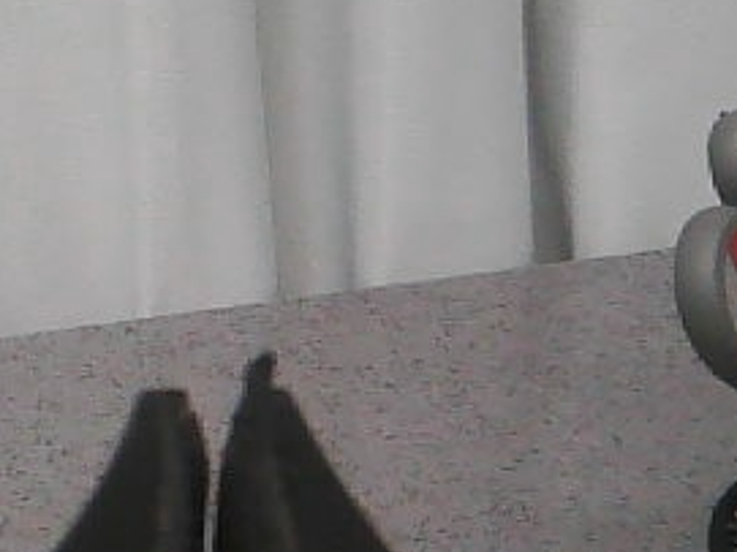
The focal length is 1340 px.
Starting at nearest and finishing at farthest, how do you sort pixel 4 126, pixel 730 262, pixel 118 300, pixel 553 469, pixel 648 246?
pixel 730 262, pixel 553 469, pixel 4 126, pixel 118 300, pixel 648 246

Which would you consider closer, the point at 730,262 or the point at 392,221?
the point at 730,262

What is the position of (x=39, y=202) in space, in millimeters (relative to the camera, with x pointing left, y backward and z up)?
(153, -616, 33)

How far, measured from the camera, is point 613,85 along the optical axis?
25.93 inches

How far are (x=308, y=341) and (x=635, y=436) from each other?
0.484 ft

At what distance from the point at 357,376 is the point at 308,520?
0.517 metres

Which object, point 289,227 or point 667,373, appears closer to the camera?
point 667,373

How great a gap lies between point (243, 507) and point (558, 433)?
495 millimetres

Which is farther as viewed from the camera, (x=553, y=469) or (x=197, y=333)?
(x=197, y=333)

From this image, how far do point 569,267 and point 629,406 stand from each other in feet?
0.373

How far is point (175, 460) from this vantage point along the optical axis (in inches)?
3.82

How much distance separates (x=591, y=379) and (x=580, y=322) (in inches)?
1.83

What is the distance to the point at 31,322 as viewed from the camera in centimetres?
64.7

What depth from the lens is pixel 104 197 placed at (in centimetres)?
61.7

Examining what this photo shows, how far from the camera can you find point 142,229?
614 mm

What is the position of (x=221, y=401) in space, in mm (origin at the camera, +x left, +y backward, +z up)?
(64, -588, -54)

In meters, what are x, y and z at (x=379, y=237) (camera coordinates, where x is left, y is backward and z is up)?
(-0.005, -0.663, 0.019)

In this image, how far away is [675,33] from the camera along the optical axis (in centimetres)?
64.8

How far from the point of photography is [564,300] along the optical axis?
2.191ft

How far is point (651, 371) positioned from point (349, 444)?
0.144 meters

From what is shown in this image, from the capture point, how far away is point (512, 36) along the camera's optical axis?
0.639 m

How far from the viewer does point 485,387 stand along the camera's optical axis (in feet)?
1.979

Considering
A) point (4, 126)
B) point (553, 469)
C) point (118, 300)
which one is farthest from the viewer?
point (118, 300)
